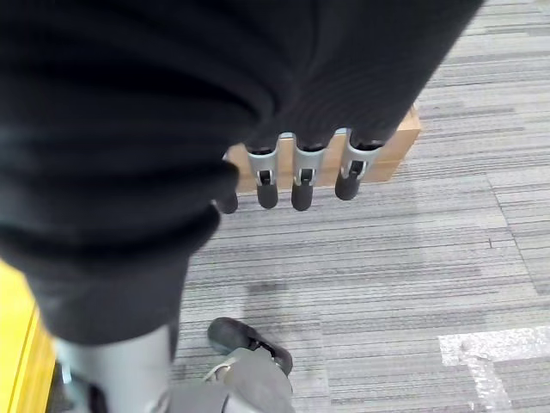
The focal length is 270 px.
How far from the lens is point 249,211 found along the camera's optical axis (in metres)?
0.621

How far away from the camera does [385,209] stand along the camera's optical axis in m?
0.625

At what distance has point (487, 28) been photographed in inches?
31.81

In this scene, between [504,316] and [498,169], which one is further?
[498,169]

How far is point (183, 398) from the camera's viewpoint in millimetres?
198

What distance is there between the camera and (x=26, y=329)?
36.3cm

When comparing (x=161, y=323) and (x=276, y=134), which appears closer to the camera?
(x=161, y=323)

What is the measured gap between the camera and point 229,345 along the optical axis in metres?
0.501

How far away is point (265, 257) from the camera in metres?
0.579

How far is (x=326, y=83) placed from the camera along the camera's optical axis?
7.5cm

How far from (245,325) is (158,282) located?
49.0 centimetres

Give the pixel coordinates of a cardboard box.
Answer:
(404,142)

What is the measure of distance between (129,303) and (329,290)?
0.535m

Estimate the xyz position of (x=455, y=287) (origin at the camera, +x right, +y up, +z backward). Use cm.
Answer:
(39.2, -13.5, -55.2)

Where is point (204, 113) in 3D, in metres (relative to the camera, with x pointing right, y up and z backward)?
(-0.013, 0.024, -0.060)

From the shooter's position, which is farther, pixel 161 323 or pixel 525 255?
pixel 525 255

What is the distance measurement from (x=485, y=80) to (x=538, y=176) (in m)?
0.305

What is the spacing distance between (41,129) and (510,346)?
73.6 cm
